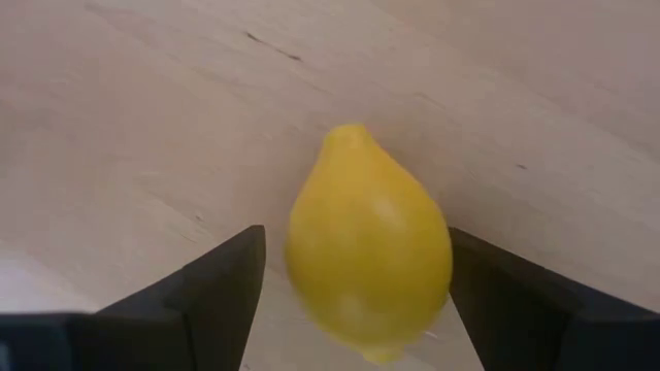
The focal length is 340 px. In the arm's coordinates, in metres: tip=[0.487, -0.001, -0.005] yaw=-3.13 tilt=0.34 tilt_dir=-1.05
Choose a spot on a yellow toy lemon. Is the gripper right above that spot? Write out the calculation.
Yellow toy lemon: pixel (368, 240)
Spot straight below the gripper: (361, 239)
Offset right in the picture ≈ 0.004 m
Offset up in the picture ≈ 0.007 m
Picture right, in the arm's axes = (cos(yaw), sin(yaw)) = (cos(-3.13), sin(-3.13)) = (-1.000, -0.012)
Picture up, in the arm's axes = (-sin(yaw), cos(yaw)) = (0.012, -1.000)
Move = offset right × picture right + offset up × picture up = 0.004 × (-1.000, -0.012) + 0.007 × (0.012, -1.000) = (-0.004, -0.007) m
New position = tip + move = (0.487, -0.001) + (-0.004, -0.007) = (0.483, -0.008) m
Distance to move = √((-0.004)² + (-0.007)²) = 0.008 m
Lined up (within 0.02 m)? 0.008 < 0.02, so yes
